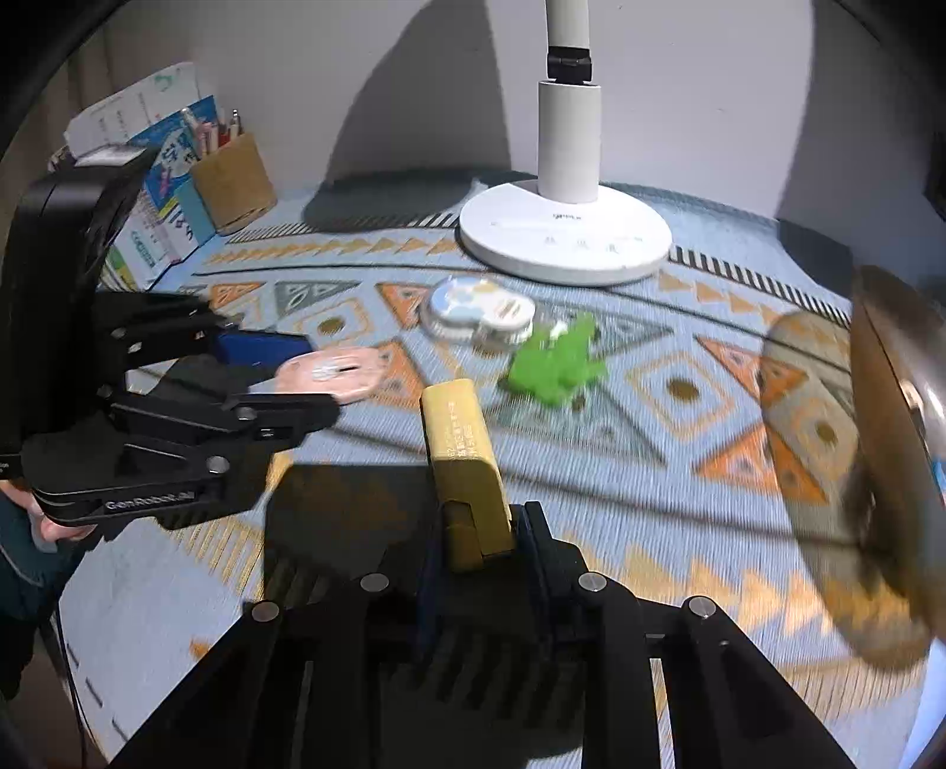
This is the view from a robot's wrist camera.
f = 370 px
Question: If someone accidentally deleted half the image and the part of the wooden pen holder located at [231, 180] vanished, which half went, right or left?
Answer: left

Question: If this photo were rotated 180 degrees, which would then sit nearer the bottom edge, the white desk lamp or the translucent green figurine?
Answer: the white desk lamp

